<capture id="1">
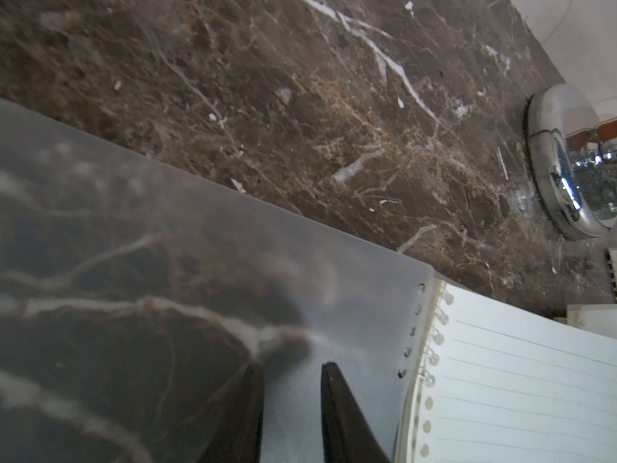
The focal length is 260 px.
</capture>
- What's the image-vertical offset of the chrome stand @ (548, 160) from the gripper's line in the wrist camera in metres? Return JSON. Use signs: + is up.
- {"up_m": 0.038}
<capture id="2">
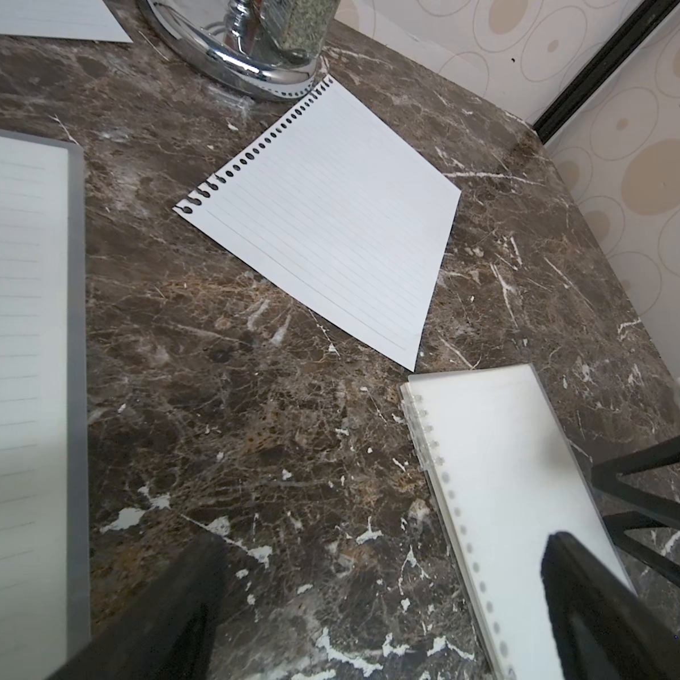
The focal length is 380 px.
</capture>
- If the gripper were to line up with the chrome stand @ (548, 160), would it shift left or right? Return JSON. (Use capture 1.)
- {"result": "right"}
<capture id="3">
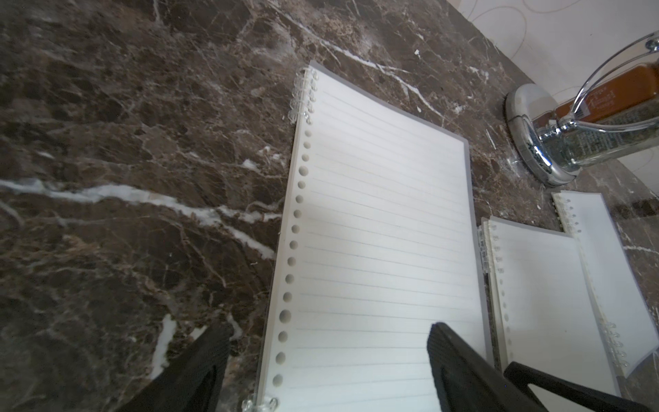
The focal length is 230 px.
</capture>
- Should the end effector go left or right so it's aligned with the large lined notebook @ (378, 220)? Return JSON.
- {"result": "right"}
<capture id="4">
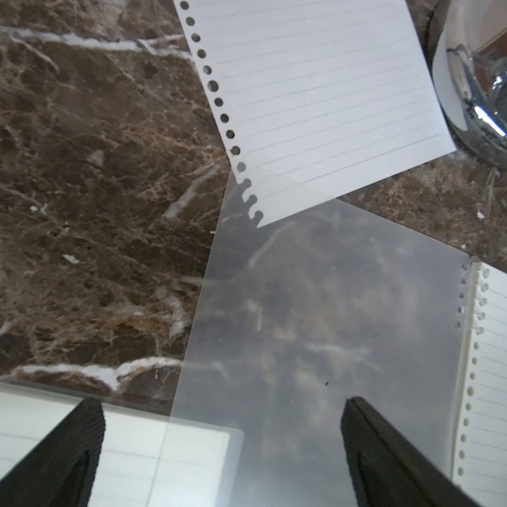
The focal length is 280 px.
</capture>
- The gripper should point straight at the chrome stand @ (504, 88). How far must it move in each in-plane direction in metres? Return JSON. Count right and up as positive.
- {"right_m": 0.217, "up_m": 0.096}
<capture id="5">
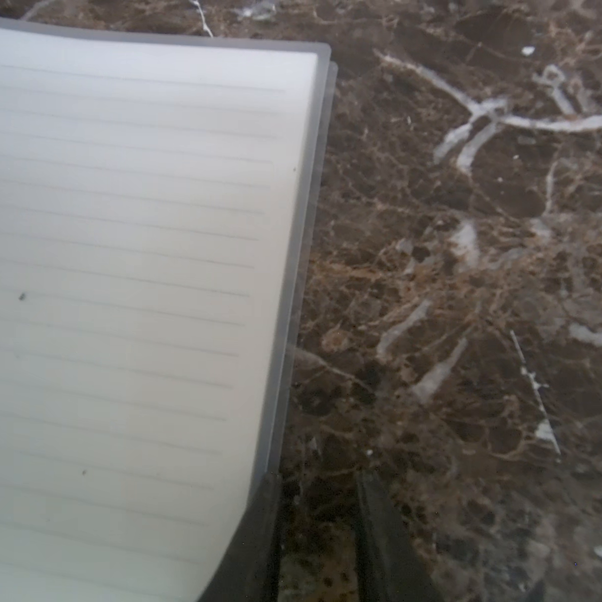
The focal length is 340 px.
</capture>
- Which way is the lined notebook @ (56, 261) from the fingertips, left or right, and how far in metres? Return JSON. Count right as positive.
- {"right_m": -0.089}
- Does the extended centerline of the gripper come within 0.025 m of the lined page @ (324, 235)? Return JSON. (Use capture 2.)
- {"result": false}
